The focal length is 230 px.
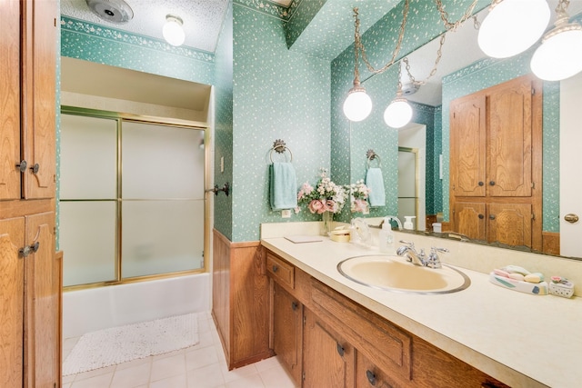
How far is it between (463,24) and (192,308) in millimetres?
2894

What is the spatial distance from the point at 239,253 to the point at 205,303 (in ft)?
3.86

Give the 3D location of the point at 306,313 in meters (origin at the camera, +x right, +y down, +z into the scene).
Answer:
(0.08, 0.63, 1.22)

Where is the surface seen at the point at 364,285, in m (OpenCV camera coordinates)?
(0.26, 0.32, 0.81)

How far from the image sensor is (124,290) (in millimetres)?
2102

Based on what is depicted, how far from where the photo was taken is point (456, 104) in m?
1.10

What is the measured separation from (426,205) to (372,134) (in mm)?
637

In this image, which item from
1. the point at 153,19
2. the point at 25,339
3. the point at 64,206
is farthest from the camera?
the point at 64,206

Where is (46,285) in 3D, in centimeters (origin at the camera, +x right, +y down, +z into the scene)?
(-96, 36, 91)

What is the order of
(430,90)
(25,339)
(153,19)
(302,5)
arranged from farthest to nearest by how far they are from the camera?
(153,19), (302,5), (430,90), (25,339)

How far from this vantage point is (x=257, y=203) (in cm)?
166

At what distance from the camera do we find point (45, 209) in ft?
2.90

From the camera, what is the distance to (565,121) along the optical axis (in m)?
0.77

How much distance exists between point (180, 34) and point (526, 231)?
2405 millimetres

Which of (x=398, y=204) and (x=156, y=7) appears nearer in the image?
(x=398, y=204)

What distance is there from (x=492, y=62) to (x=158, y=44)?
8.36 ft

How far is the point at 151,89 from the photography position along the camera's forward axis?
2373 mm

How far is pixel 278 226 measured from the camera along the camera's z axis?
171 centimetres

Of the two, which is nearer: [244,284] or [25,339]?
[25,339]

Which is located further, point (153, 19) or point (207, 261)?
point (207, 261)

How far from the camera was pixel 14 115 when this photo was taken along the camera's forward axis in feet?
2.21

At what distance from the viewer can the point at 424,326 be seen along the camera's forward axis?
0.56 meters

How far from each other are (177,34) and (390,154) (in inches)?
72.2
